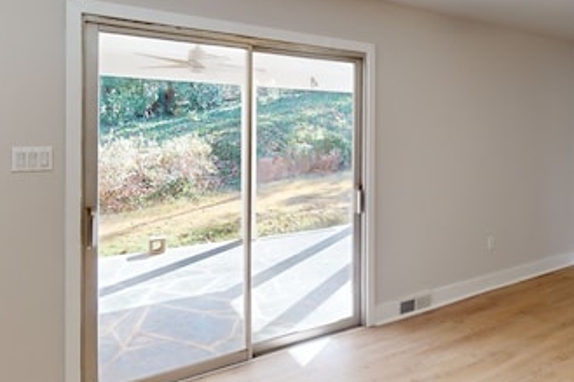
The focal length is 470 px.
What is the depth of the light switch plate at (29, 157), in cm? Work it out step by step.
Edges: (10, 159), (53, 158)
Physical size: about 20.4 cm
Size in pixels = sqrt((53 - 10)^2 + (159 - 158)^2) = 43 px
Depth = focal length * physical size / size in pixels = 470 * 20.4 / 43 = 223.0 cm
